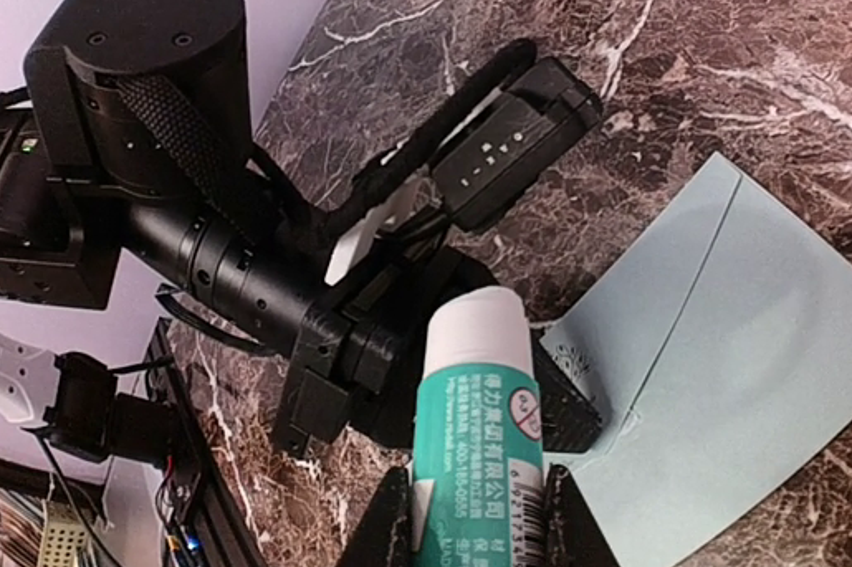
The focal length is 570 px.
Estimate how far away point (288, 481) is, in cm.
32.1
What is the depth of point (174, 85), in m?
0.137
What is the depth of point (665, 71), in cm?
24.7
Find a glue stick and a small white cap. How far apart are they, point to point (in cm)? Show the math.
Glue stick: pixel (477, 448), depth ≈ 8.4 cm
Small white cap: pixel (480, 329), depth ≈ 10.3 cm
Difference in the image plane ≈ 1.5 cm
Depth difference = 10.3 − 8.4 = 1.9 cm
Distance = √(difference in the image plane² + depth difference²) = √(1.5² + 1.9²) = 2.4 cm
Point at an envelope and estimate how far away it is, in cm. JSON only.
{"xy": [727, 349], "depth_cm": 17.9}
